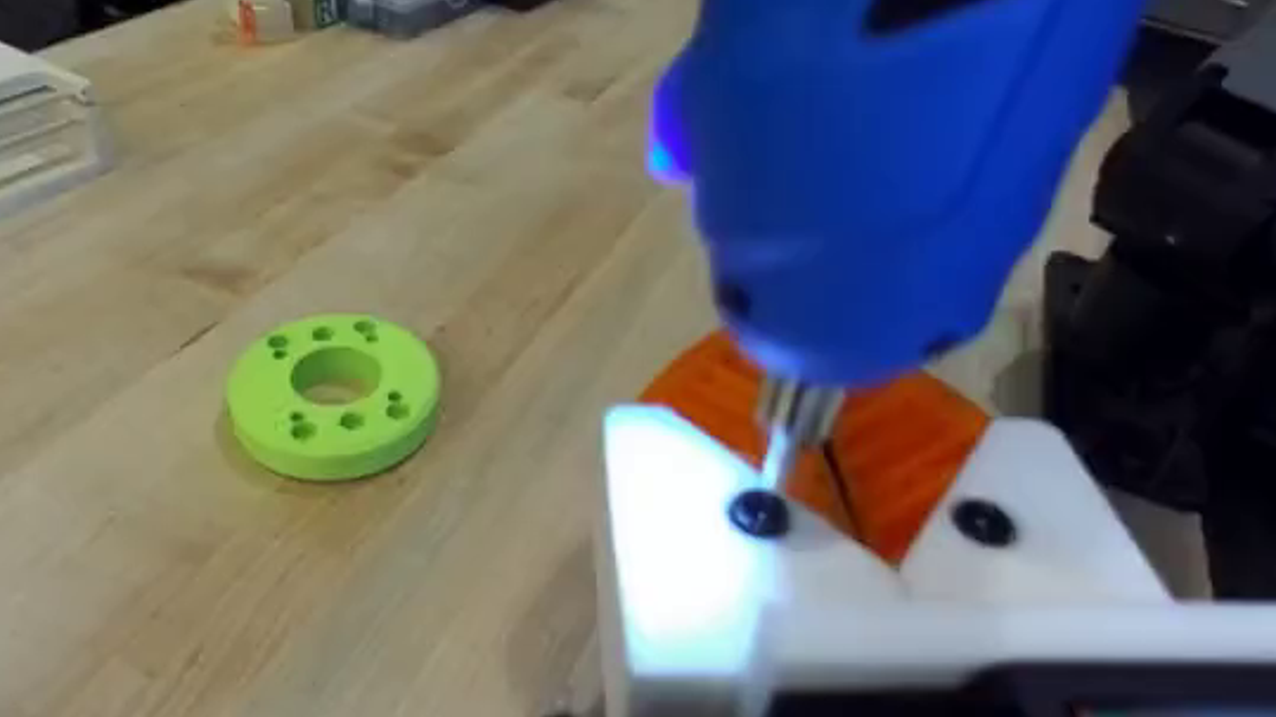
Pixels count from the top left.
[INFO] width across the lime-green disc (meters): 0.085
[INFO] the lime-green disc camera distance (meters): 0.388
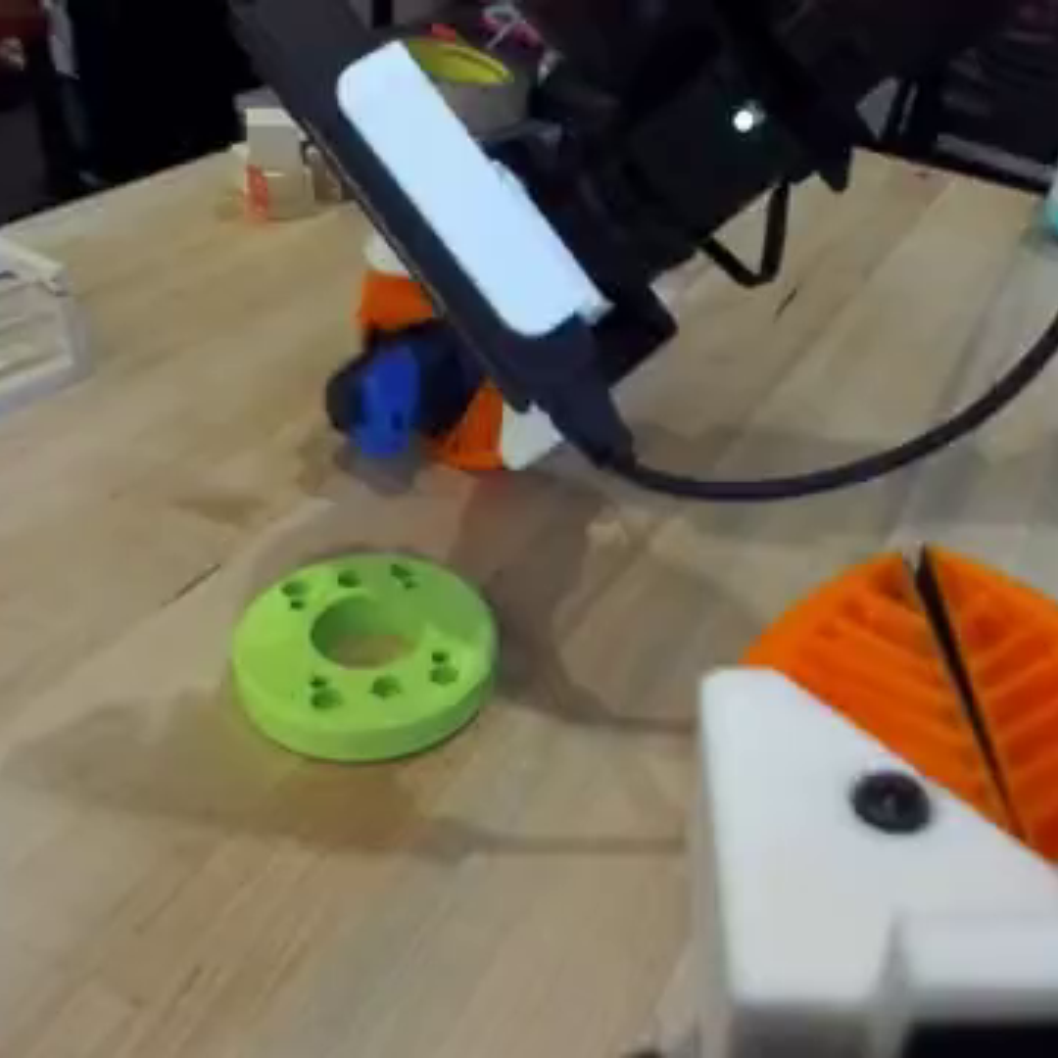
[INFO] the lime-green disc camera distance (meters): 0.383
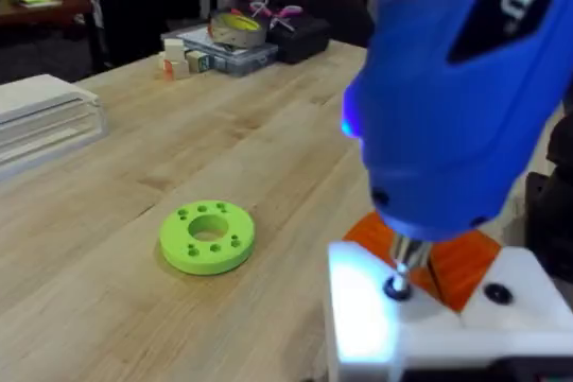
[INFO] the lime-green disc camera distance (meters): 0.390
